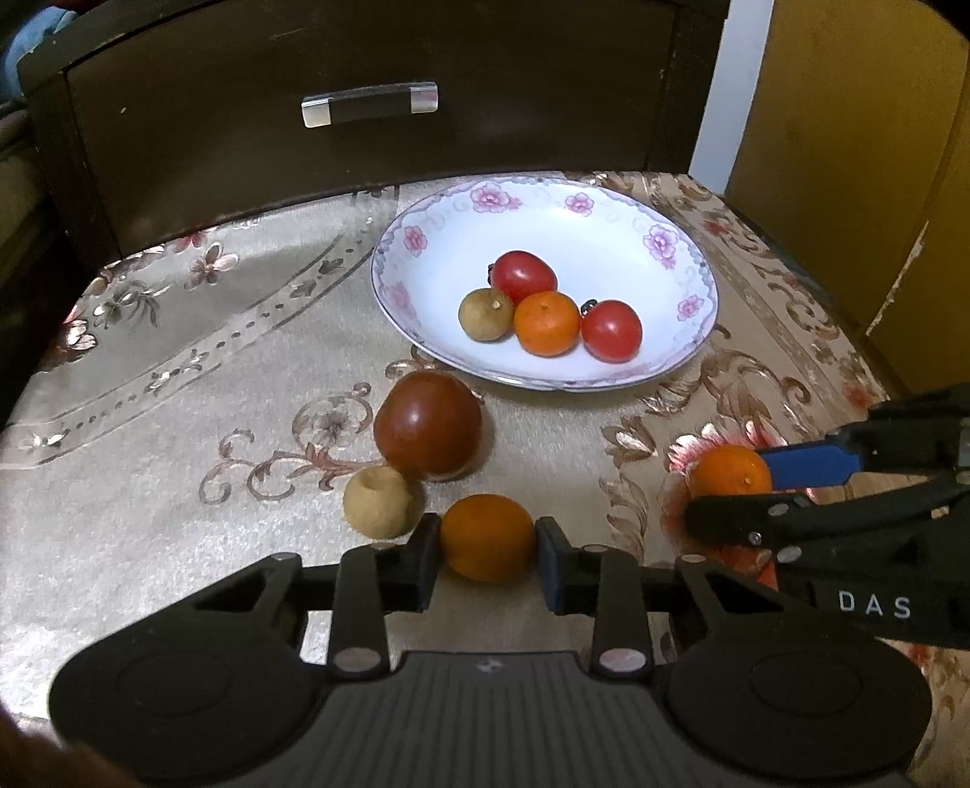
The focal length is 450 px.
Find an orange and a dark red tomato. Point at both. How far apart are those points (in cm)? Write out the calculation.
Orange: at (486, 531), depth ~ 13.5 cm
Dark red tomato: at (611, 329), depth ~ 19.1 cm
Offset across the image ~ 9.2 cm
Depth offset = 19.1 - 13.5 = 5.6 cm
Distance = sqrt(offset across the image**2 + depth offset**2) = sqrt(9.2**2 + 5.6**2) = 10.8 cm
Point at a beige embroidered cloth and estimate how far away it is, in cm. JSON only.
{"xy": [190, 430], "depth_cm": 18.4}
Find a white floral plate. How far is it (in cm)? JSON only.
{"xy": [604, 244], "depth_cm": 25.9}
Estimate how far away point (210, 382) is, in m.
0.202
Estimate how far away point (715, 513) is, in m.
0.143
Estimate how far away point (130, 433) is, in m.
0.179
